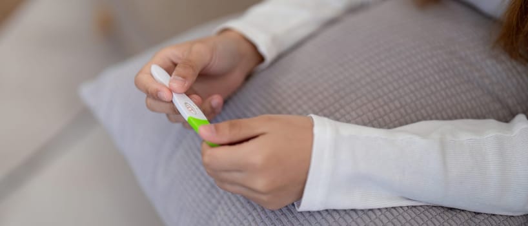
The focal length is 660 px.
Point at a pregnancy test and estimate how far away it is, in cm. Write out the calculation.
Position in the image: (182, 102)
Opposite edges: (152, 64), (217, 145)
Size in the image = √((217 − 152)² + (145 − 64)²) = 104 px
Actual size ≈ 10.5 cm
Depth = focal length × actual size / size in the image = 660 × 10.5 / 104 = 66.6 cm
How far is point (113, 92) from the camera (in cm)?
92.5
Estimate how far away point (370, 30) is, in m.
0.857
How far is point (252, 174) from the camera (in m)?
0.626
